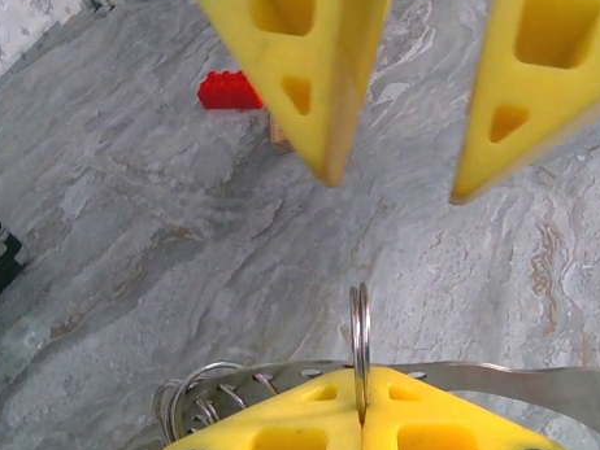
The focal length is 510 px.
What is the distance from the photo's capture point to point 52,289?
40.3 centimetres

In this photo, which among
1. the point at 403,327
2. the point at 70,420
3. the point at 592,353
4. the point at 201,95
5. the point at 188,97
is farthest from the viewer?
the point at 188,97

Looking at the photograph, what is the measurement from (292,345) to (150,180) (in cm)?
22.0

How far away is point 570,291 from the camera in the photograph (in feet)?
0.919

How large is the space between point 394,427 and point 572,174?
0.319 meters

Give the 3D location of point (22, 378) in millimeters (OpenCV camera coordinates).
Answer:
(-183, 101, 359)

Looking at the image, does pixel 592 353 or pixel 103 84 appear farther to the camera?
pixel 103 84

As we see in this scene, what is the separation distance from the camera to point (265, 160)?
0.430 meters

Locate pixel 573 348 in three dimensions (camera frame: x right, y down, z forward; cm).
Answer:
(14.6, 6.6, 26.0)

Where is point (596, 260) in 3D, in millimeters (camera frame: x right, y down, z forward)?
(176, 21, 287)

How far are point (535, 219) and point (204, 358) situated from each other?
22.8 centimetres

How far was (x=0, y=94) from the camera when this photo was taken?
2.133 ft

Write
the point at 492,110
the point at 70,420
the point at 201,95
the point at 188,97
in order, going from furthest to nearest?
the point at 188,97, the point at 201,95, the point at 70,420, the point at 492,110

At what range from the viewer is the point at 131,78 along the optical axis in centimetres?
58.3

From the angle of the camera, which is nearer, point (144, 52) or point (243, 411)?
point (243, 411)

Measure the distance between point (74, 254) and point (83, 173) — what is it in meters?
0.102

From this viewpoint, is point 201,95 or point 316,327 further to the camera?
point 201,95

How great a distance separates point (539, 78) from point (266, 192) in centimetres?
34.0

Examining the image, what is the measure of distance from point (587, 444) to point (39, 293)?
1.242ft

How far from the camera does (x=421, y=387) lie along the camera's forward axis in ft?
0.266

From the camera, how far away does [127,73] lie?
595mm

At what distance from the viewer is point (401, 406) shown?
2.95 inches

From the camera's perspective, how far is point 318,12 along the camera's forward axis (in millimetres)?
76
